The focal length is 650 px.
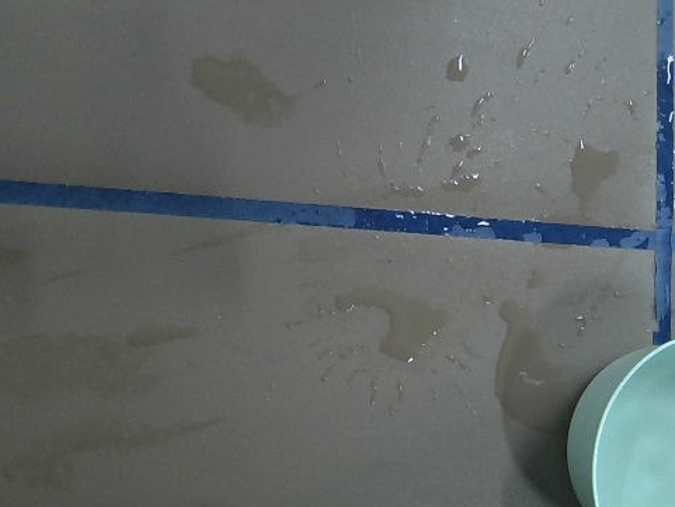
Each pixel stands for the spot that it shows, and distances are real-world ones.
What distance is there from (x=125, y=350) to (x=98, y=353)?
11mm

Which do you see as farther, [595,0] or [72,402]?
[595,0]

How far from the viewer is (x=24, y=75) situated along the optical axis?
28.6 cm

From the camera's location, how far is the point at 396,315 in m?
0.30

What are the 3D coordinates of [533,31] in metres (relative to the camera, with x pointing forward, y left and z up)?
(0.324, -0.098, 0.111)

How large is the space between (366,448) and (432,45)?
0.19m

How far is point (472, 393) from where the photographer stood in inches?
12.13

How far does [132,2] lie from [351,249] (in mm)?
145

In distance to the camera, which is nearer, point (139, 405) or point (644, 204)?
point (139, 405)

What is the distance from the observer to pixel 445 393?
1.004 feet

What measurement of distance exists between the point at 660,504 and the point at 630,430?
0.04 m

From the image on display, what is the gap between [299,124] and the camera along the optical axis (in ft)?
0.99

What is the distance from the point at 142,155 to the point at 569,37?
21.6cm

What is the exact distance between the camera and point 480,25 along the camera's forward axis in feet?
1.05

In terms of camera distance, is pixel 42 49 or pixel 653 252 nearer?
pixel 42 49

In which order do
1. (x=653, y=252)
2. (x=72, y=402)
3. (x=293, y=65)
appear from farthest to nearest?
(x=653, y=252) → (x=293, y=65) → (x=72, y=402)

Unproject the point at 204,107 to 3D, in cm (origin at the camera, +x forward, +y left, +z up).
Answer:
(29.7, 5.9, 6.5)

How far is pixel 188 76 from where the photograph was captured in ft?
0.97

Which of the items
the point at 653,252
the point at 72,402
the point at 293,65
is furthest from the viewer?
the point at 653,252

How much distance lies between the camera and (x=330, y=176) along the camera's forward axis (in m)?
0.30

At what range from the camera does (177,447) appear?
0.29 m

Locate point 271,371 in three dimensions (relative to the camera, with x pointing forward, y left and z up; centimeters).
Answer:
(29.4, 3.0, -5.3)

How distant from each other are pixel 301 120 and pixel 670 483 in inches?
9.92
